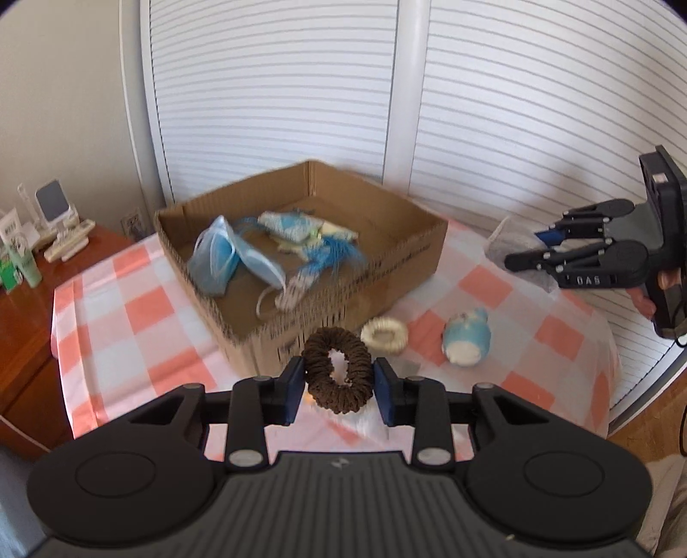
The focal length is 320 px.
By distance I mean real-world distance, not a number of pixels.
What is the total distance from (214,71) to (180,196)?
435 millimetres

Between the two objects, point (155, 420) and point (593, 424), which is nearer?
point (155, 420)

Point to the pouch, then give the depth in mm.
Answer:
(502,245), 276 mm

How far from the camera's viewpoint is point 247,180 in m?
0.399

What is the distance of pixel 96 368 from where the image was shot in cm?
24.6

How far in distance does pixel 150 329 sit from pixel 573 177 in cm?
62.4

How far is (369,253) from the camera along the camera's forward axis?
0.372 m

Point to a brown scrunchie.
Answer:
(336, 375)

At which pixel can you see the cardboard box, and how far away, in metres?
(399, 261), 0.284 metres

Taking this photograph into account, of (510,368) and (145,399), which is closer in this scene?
(145,399)

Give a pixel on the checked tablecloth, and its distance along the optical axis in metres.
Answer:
[128,343], 0.275 metres

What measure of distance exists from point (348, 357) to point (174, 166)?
0.930m

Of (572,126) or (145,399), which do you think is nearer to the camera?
(145,399)

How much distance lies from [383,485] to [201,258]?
287mm

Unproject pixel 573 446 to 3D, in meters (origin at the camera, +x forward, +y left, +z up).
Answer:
(0.051, -0.052, -0.036)

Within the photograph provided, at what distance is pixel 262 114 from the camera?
0.610 meters

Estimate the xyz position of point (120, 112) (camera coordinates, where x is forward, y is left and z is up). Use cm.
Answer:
(65.2, 62.8, 49.6)

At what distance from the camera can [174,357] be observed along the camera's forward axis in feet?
0.886

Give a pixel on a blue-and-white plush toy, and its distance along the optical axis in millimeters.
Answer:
(465, 341), 255 millimeters

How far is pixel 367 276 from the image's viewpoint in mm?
259

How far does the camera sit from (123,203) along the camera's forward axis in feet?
2.624

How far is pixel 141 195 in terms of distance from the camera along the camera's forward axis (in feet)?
2.787
